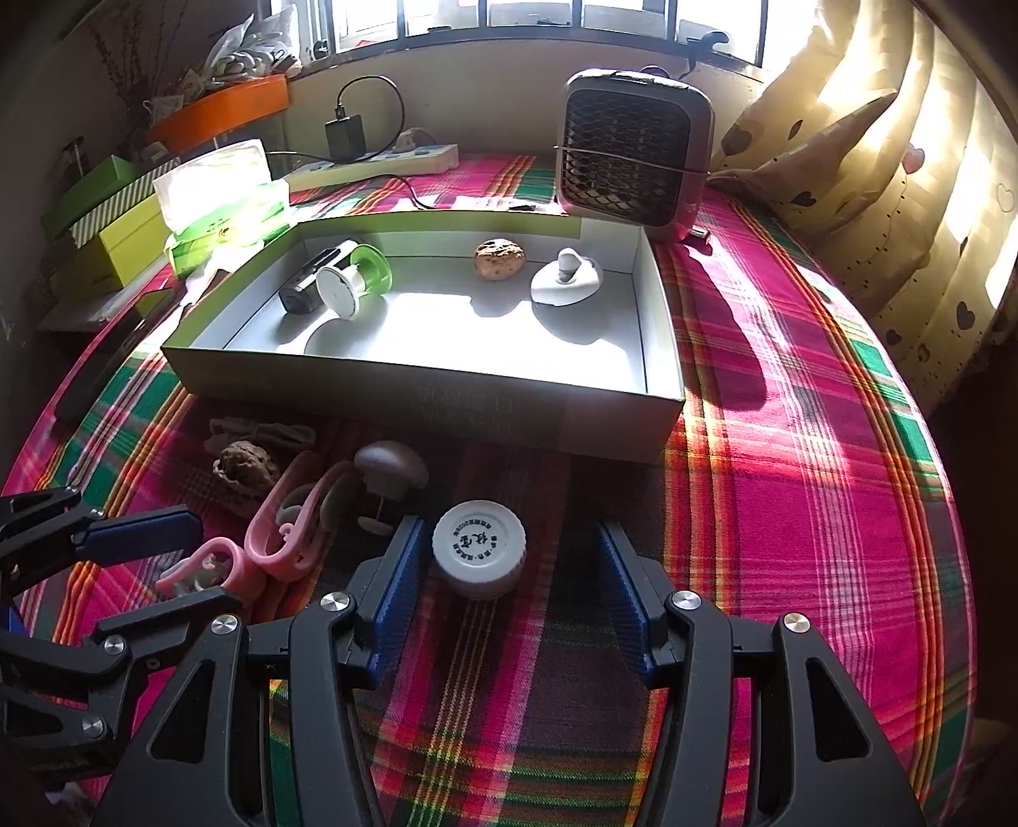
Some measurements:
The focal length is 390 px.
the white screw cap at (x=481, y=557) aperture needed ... 3 cm
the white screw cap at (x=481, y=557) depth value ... 10 cm
